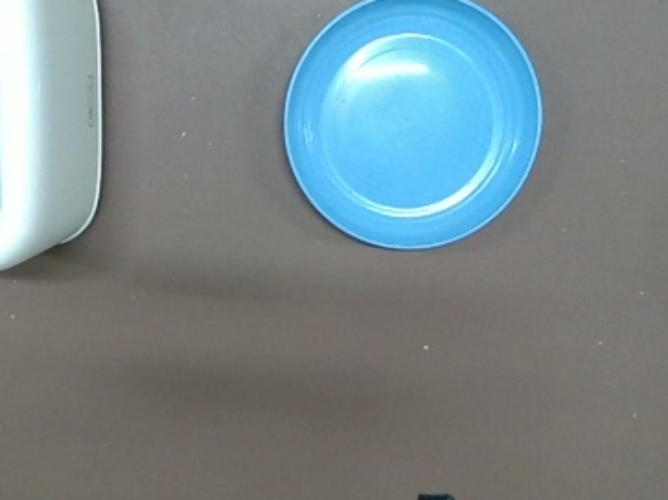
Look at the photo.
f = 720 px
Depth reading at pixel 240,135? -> 0.570 m.
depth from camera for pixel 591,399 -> 0.637 m.
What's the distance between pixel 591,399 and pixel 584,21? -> 0.314 m.
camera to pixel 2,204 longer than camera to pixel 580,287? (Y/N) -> N.
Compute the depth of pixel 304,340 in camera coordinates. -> 0.607 m.
